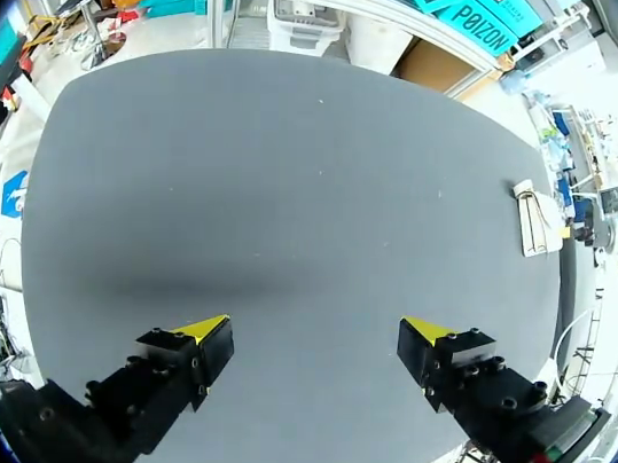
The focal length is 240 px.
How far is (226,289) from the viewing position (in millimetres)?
218

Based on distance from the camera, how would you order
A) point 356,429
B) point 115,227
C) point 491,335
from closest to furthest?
1. point 115,227
2. point 356,429
3. point 491,335

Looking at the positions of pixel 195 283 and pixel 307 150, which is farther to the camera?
pixel 307 150

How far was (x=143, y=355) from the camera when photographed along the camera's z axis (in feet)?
0.203

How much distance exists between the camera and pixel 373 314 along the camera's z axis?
253mm

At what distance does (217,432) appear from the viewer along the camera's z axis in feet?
0.613

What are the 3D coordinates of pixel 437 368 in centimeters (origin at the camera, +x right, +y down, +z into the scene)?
(4.7, 5.0, 6.9)

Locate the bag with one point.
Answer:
[539, 218]

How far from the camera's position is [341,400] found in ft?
0.751

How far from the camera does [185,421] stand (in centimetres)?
18.0

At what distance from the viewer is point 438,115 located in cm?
33.4

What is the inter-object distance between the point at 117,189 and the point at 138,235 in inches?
2.35

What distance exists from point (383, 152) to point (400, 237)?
0.109 meters

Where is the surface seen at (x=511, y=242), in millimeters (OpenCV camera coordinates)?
(393, 18, 349)

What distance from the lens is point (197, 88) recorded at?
236 mm

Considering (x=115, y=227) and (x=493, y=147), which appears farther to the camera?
(x=493, y=147)

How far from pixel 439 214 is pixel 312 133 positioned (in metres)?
0.199

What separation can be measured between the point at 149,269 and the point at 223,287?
0.078 m
